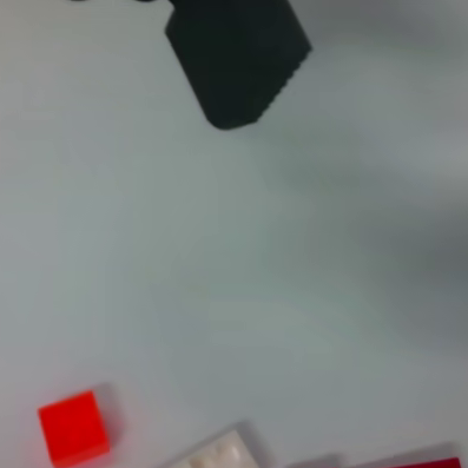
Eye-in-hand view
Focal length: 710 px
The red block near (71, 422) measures 16 millimeters across.
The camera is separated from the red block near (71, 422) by 196 millimeters.
